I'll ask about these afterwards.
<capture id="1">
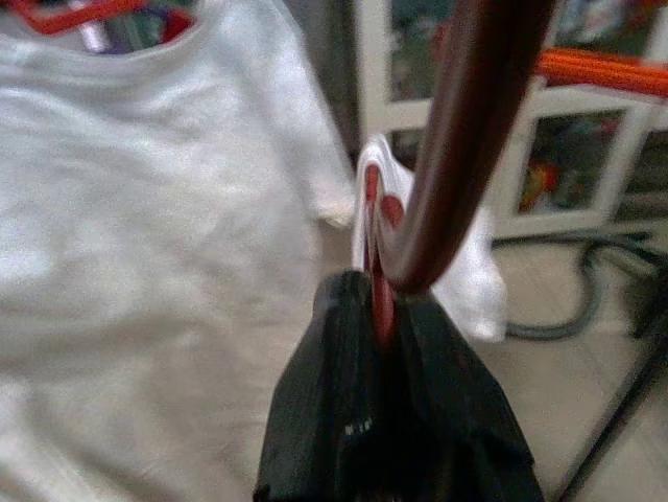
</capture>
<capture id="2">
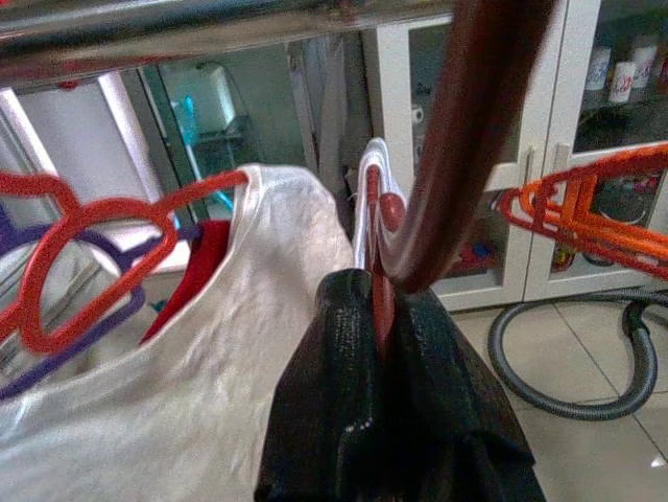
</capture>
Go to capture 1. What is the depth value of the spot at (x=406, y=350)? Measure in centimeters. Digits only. 6.6
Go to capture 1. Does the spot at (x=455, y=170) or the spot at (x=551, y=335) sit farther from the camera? spot at (x=551, y=335)
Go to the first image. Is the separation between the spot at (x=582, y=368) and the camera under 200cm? yep
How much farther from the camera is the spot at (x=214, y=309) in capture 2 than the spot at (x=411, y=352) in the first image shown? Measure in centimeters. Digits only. 16.9
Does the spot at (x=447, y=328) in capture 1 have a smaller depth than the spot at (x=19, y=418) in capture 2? yep
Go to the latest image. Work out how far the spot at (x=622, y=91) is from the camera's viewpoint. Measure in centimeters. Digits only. 85.6
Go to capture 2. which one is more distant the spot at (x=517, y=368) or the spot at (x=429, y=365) spot at (x=517, y=368)
